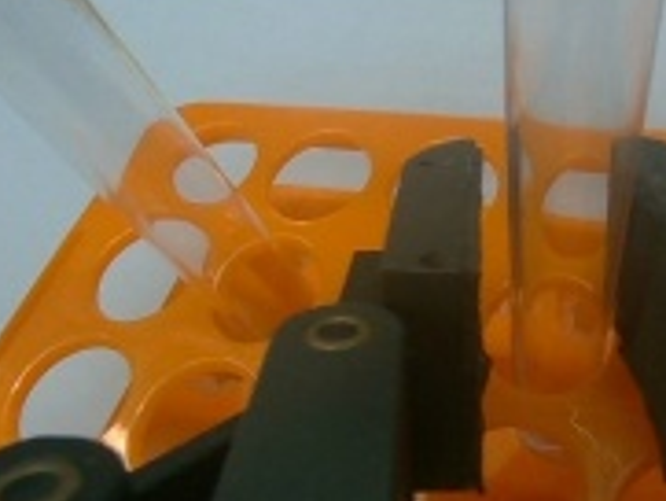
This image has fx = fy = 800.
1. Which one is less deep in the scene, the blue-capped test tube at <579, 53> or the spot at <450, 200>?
That's the blue-capped test tube at <579, 53>.
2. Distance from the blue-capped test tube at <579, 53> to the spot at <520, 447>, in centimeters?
Roughly 5.0 centimeters in a straight line.
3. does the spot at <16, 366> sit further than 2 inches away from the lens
Yes.
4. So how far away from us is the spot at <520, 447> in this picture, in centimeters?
That's 9.3 centimeters.
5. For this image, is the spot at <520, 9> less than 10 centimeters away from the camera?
Yes.
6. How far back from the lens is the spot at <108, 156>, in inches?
4.2 inches or so.
